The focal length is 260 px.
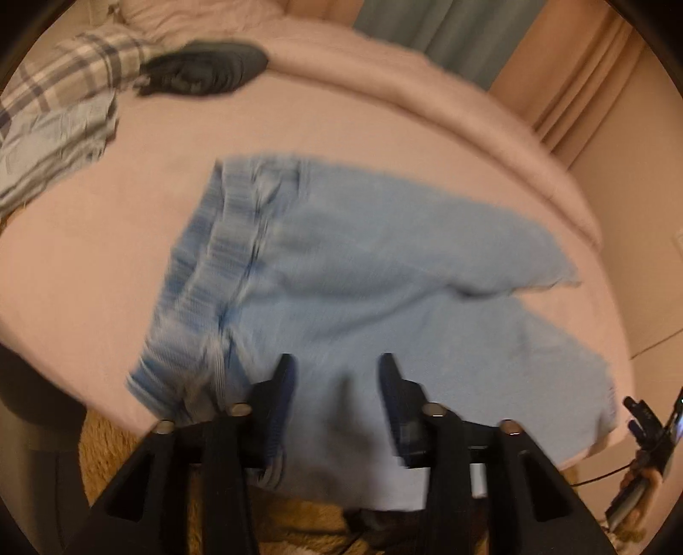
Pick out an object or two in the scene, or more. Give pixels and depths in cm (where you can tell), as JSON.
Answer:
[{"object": "pink bed", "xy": [128, 239], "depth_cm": 16.4}, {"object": "elastic waistband", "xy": [201, 273], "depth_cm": 16.0}, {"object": "tan rug", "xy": [120, 448]}, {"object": "plaid cloth", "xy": [77, 70]}, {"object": "dark folded garment", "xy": [205, 68]}]

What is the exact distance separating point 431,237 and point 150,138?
374 mm

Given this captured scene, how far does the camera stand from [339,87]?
0.455m

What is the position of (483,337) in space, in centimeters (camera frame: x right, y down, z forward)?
(13.8, 4.9, 22.8)

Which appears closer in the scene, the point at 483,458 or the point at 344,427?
the point at 483,458

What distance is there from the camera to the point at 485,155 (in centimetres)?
51.1

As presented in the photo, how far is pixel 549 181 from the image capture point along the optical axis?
20.43 inches

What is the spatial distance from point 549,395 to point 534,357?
0.183 ft

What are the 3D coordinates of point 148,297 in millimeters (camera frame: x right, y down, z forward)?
(-140, 8, 151)

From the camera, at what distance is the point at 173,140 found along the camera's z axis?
0.237 metres

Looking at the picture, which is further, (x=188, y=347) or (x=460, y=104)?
(x=460, y=104)

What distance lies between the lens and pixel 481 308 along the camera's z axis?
244 millimetres

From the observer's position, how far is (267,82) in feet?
1.299

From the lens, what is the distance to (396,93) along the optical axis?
454 millimetres

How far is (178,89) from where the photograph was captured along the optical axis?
28.5cm

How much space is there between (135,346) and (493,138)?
73.7cm

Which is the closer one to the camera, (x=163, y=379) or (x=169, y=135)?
(x=163, y=379)

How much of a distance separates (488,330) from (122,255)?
340 millimetres
